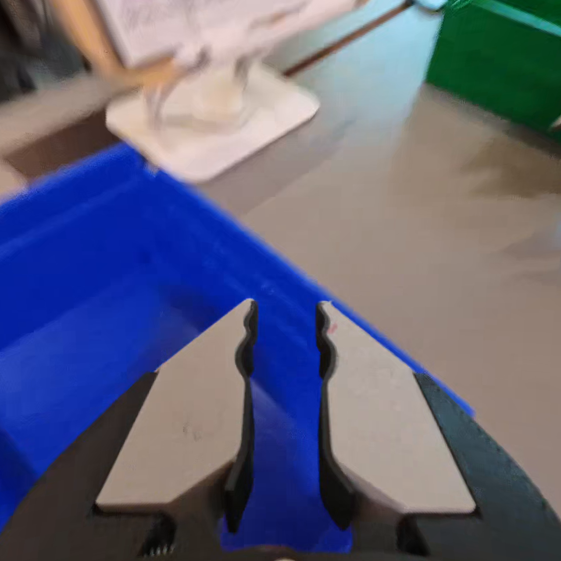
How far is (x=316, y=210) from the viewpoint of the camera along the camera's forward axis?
39.3 centimetres

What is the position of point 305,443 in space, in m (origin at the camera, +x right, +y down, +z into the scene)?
(0.019, 0.122, 0.244)

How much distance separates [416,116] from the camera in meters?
0.51

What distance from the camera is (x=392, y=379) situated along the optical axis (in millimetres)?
89

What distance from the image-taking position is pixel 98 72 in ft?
1.70

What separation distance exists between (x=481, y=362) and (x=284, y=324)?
0.19 metres

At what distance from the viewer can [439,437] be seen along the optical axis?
0.07 metres

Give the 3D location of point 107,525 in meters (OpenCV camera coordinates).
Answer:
(-0.030, 0.042, 0.055)

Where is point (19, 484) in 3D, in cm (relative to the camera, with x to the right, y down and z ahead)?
(-17.0, 13.4, 21.6)

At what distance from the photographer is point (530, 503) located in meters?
0.06

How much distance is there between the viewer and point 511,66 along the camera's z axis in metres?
0.49

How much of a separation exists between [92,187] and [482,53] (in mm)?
505

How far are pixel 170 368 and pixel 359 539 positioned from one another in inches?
2.48

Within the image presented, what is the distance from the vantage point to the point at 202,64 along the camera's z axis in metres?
0.30

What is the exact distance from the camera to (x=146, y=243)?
0.32 metres
